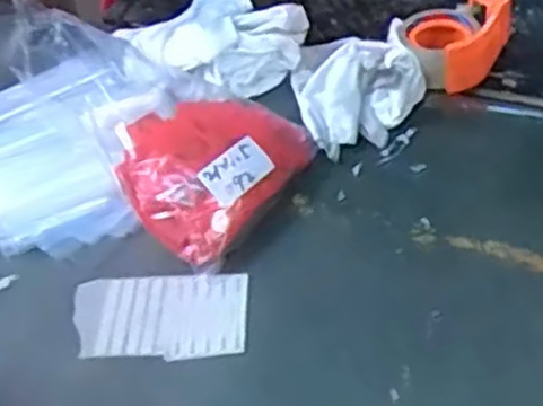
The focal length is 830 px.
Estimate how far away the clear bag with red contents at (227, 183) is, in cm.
81.5
